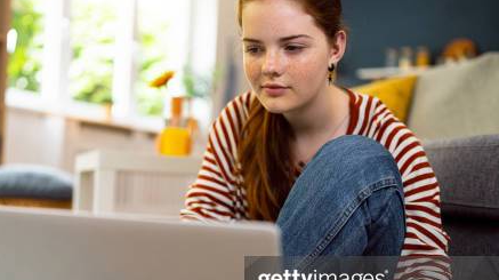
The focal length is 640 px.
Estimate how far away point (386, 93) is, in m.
2.104
